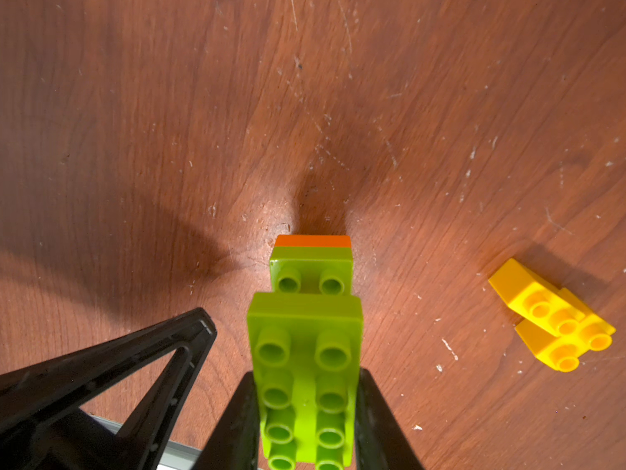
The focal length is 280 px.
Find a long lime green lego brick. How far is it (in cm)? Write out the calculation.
Position in the image: (316, 320)
Endpoints: (254, 378), (357, 381)
Apparent size = sqrt((357 - 254)^2 + (381 - 378)^2) = 103 px
Physical size ≈ 3.0 cm
Depth = focal length * physical size / apparent size = 280 * 3.0 / 103 = 8.2 cm
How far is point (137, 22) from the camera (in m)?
0.112
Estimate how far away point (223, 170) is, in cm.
13.3
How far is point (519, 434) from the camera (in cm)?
19.3
